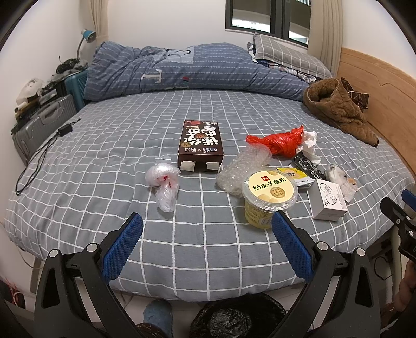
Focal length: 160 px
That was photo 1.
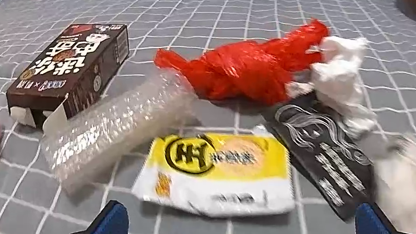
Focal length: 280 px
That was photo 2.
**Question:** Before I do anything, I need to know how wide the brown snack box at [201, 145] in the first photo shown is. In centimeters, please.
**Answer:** 9.0

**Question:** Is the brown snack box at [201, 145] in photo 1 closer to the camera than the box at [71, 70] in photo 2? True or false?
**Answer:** false

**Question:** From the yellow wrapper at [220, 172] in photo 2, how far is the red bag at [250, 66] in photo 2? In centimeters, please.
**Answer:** 9.5

